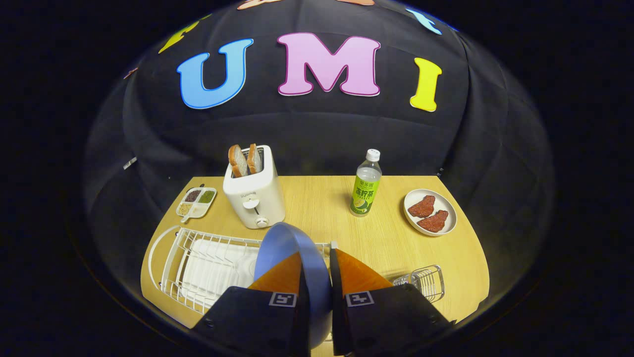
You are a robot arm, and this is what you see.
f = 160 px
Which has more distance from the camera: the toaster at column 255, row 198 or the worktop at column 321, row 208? The worktop.
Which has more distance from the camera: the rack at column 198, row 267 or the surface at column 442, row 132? The surface at column 442, row 132.
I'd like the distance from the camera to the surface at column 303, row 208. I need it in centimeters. ~46.2 cm.
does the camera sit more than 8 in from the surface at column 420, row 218 Yes.
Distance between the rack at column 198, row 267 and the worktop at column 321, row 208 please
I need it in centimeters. ~40.1 cm.
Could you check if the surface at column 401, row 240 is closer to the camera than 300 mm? No.
